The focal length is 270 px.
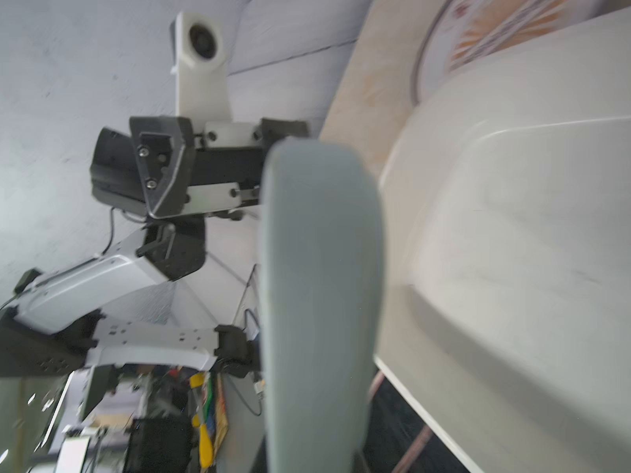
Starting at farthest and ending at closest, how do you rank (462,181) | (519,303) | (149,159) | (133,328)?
(133,328), (462,181), (519,303), (149,159)

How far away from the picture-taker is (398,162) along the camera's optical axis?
288mm

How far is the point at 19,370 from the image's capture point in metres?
0.322

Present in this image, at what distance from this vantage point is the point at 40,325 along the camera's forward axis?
1.049 ft

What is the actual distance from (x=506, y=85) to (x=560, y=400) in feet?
0.814

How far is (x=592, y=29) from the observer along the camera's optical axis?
7.31 inches

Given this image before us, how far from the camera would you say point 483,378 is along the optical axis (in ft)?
0.806

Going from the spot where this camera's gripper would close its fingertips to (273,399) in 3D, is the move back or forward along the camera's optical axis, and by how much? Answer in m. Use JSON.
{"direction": "back", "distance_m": 0.031}

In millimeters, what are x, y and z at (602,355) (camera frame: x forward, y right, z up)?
(193, 205, -79)

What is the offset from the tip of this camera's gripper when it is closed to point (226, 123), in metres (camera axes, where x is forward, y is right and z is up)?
(0.117, -0.068, 0.137)

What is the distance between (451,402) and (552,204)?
18.0 cm

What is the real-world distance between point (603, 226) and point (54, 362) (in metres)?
0.610

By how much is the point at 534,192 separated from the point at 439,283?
0.119 metres

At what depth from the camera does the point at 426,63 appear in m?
0.406

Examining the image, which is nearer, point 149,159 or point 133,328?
point 149,159

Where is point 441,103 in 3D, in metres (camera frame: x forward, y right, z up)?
(0.268, 0.122, 0.121)

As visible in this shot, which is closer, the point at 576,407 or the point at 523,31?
the point at 576,407

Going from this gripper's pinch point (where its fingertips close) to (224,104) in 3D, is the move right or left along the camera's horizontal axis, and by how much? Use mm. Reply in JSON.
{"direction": "left", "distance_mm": 70}

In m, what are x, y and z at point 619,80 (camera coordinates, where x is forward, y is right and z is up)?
(0.202, 0.218, 0.104)

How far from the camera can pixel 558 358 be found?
21.2 centimetres

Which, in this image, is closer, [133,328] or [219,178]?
[219,178]

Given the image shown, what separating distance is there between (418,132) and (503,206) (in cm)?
10.8

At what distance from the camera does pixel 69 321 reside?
0.326 meters

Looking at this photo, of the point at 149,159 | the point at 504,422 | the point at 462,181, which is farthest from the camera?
the point at 462,181

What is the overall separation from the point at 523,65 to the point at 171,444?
1.614 meters

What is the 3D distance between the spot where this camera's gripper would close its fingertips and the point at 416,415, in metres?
0.236

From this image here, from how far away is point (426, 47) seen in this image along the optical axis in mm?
412
